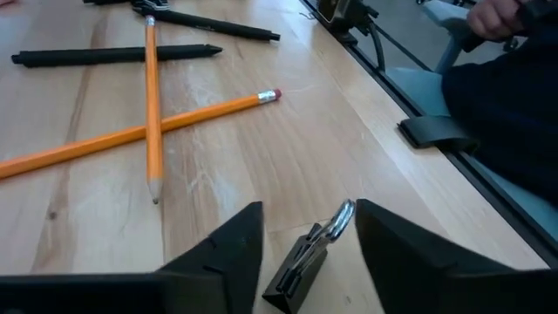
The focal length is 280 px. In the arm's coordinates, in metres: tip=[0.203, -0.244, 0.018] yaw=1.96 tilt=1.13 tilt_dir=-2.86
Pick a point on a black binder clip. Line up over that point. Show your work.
Black binder clip: at (307, 261)
Where the gripper would land: (290, 244)
Offset right in the image ≈ 0.005 m
Offset up in the image ≈ -0.012 m
Image right, in the arm's axes = (cos(yaw), sin(yaw)) = (cos(1.96), sin(1.96)) = (-0.379, 0.925)
Image up, in the arm's axes = (-sin(yaw), cos(yaw)) = (-0.925, -0.379)
Move = offset right × image right + offset up × image up = 0.005 × (-0.379, 0.925) + (-0.012) × (-0.925, -0.379) = (0.009, 0.009) m
New position = tip + move = (0.203, -0.244) + (0.009, 0.009) = (0.212, -0.235) m
Length of the move = √(0.009² + 0.009²) = 0.013 m
Lined up already (within 0.02 m)? 0.013 < 0.02, so yes
